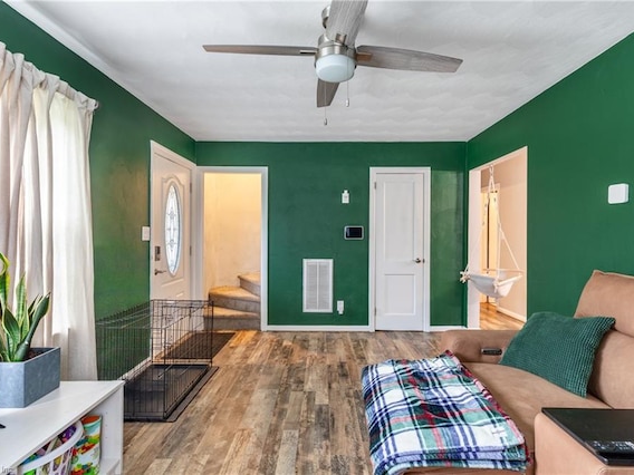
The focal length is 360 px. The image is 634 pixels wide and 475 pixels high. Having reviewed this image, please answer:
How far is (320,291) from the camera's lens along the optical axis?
4736mm

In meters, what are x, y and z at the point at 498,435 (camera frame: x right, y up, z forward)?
(0.71, -0.77, 1.38)

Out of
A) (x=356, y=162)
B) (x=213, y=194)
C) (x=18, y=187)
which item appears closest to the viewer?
(x=18, y=187)

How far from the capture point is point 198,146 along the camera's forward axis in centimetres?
479

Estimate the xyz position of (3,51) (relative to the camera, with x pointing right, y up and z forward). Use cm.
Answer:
(-147, 87, 176)

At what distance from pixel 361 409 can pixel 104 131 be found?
2.83 m

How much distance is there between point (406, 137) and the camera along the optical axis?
4488 millimetres

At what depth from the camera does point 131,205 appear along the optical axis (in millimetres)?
3212

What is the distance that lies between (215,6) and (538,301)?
3.22 metres

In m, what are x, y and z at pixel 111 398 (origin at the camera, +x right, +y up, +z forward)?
(-1.02, -0.80, 1.83)

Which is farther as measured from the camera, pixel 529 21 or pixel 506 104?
pixel 506 104

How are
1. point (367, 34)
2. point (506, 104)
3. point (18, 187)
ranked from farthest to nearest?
point (506, 104) > point (367, 34) > point (18, 187)

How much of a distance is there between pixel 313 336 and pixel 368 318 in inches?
30.6

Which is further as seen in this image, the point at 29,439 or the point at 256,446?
the point at 256,446

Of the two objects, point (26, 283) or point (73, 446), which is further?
point (26, 283)

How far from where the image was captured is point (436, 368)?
2036mm

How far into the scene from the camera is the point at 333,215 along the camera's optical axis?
4729 mm

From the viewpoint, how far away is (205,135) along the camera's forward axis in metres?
4.53

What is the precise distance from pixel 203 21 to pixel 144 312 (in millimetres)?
2530

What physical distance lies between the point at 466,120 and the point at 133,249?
11.5 ft

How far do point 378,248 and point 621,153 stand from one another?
2.83 meters

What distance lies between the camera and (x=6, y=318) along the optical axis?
1.63 metres

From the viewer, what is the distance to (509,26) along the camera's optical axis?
204 centimetres
